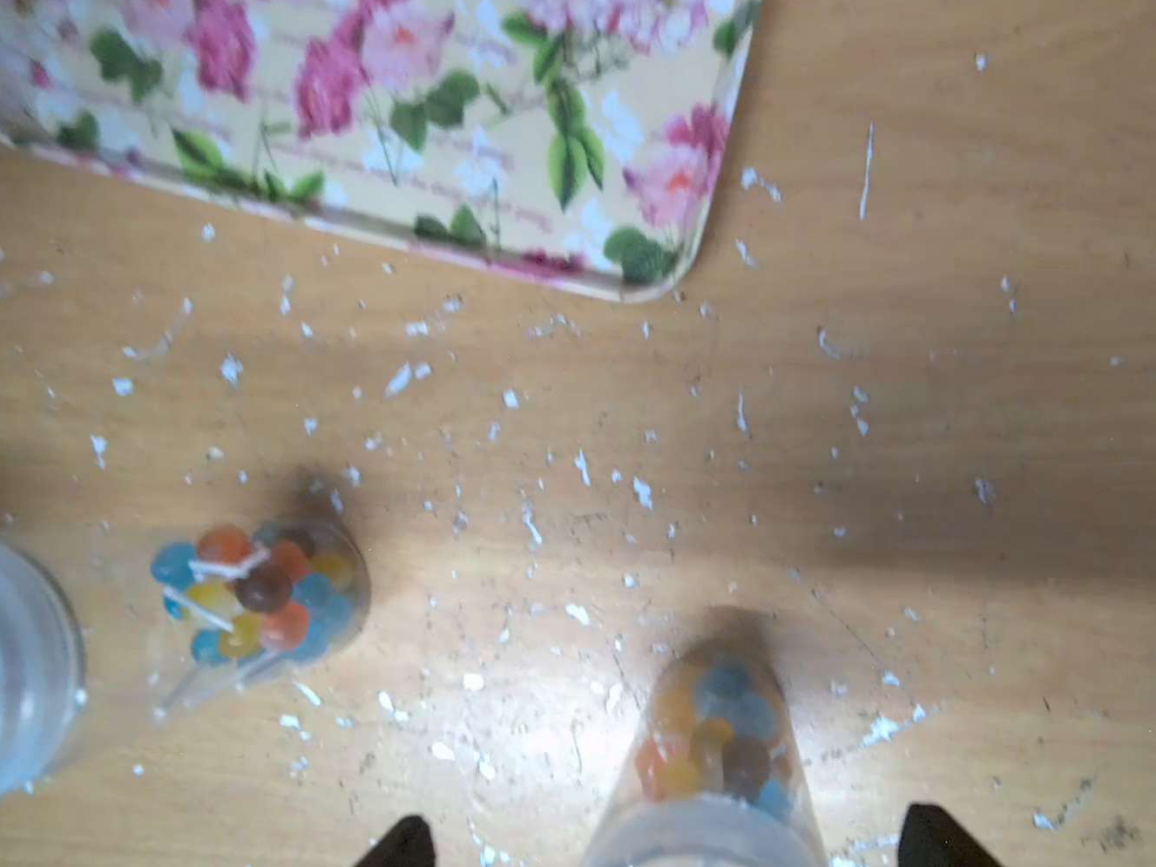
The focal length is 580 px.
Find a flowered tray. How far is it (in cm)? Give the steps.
Position in the image: (504, 132)
Edge pixels: (16, 146), (724, 146)
Size in the image = 724 - 16 = 708 px
Actual size ≈ 27.7 cm
Depth = focal length · actual size / size in the image = 580 · 27.7 / 708 = 22.7 cm
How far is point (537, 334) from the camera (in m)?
0.222
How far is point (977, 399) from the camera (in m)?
0.204
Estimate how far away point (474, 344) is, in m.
0.225
